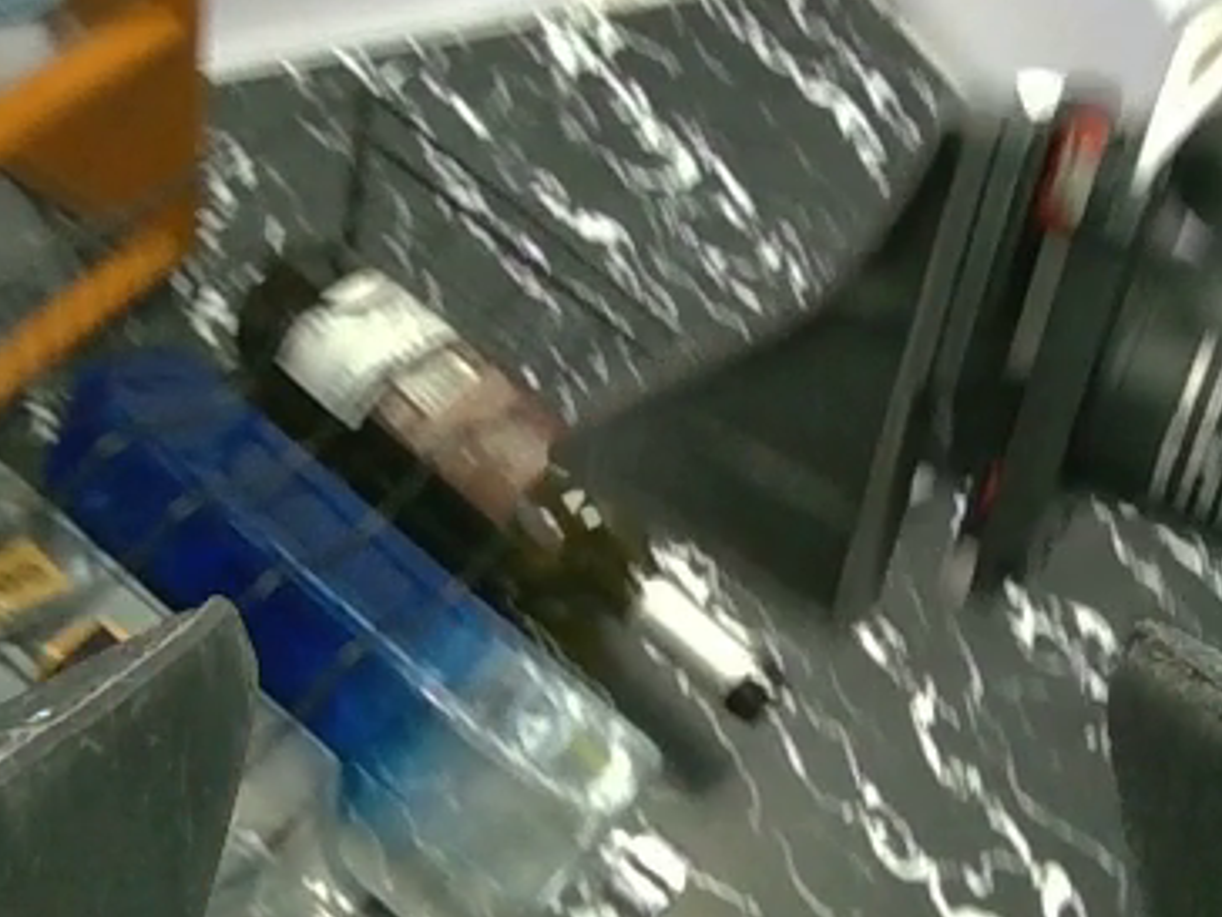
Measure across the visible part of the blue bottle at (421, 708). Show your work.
Real size ≈ 31.0 cm
Edge pixels: (68, 408), (657, 908)
Size in pixels = sqrt((657 - 68)^2 + (908 - 408)^2) = 773 px
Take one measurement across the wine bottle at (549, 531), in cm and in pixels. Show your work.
Real size ≈ 28.9 cm
Edge pixels: (259, 284), (760, 711)
Size in pixels = sqrt((760 - 259)^2 + (711 - 284)^2) = 658 px
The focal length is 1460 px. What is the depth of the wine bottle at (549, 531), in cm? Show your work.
Depth = focal length * real size / size in pixels = 1460 * 28.9 / 658 = 64.1 cm
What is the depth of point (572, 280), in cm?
79.6
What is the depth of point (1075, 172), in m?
0.246
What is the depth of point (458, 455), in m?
0.609
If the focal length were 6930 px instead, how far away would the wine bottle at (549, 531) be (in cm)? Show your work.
Depth = focal length * real size / size in pixels = 6930 * 28.9 / 658 = 304.4 cm
